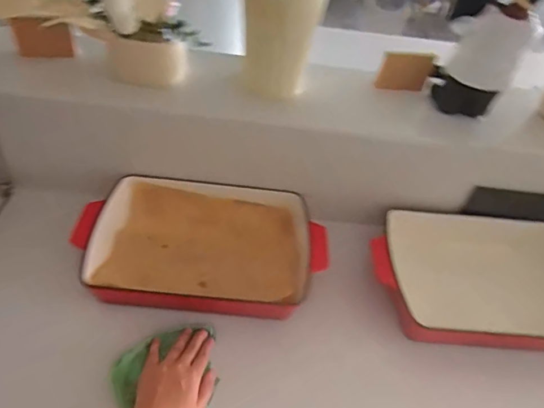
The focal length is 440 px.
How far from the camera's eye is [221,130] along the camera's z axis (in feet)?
2.53

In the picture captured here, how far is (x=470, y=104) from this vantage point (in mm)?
738

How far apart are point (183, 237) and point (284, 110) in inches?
10.94

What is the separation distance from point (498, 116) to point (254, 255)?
1.595 ft

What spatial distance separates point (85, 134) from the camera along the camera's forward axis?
709 millimetres

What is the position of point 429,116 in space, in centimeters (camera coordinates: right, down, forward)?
(27.3, -15.3, 76.6)

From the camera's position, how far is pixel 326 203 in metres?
0.81

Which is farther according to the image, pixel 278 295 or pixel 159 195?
pixel 159 195

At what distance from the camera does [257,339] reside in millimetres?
732

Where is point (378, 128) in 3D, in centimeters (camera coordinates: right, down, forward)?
(17.8, -12.6, 73.6)

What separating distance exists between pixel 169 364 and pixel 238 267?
0.20 metres

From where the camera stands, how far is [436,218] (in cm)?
77.4

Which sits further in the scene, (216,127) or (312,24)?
(216,127)

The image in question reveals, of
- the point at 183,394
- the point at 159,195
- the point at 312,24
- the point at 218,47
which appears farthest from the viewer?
the point at 159,195

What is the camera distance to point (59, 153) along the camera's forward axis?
74.2 cm

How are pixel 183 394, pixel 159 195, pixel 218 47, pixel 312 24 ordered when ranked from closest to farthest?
pixel 183 394 → pixel 312 24 → pixel 218 47 → pixel 159 195

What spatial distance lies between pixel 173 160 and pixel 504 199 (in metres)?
0.59

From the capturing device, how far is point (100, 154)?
2.460ft

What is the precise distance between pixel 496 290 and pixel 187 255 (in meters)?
0.51

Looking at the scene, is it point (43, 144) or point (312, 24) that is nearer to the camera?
point (312, 24)

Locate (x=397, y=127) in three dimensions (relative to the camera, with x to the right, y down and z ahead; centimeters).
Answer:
(21.4, -12.9, 74.7)

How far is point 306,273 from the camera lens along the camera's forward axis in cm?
66.9

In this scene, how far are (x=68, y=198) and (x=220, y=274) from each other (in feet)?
1.11
